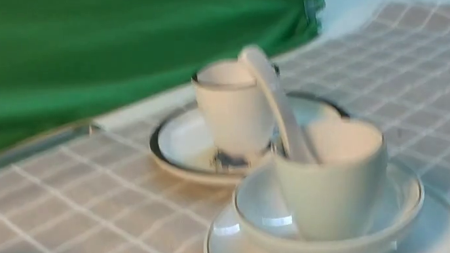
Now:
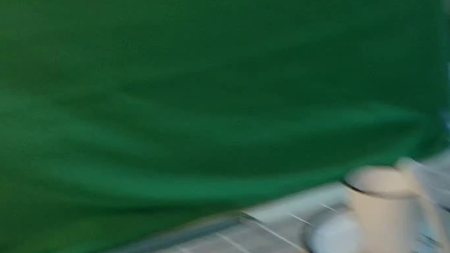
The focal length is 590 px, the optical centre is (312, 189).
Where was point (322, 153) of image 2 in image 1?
[171, 50]
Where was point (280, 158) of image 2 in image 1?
[121, 59]
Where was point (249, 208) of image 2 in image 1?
[96, 116]
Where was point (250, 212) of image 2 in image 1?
[97, 121]
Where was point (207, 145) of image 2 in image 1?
[28, 49]
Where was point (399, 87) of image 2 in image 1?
out of view
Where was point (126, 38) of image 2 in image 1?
out of view
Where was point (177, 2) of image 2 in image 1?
out of view
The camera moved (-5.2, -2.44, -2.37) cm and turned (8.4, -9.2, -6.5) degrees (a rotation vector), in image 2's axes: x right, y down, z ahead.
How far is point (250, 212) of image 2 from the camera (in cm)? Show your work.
In image 1: (97, 121)
Lens distortion: small
Without the rotation = (97, 121) rotated by (-8.4, 9.2, 6.5) degrees = (204, 191)
Parallax in x = 204 - 250 = -46 px
Pixels from centre = 204 - 312 = -108 px
Depth = (focal length * move right - pixels from centre * move ahead) / parallax = (590 * (-5.2) - (-108) * (-2.37)) / (-46) = (-3068 - 255.96) / (-46) = -3323.96 / (-46) = 72.3 cm
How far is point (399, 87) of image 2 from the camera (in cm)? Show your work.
In image 1: out of view, so can't triangulate
Estimated depth: about 85.3 cm
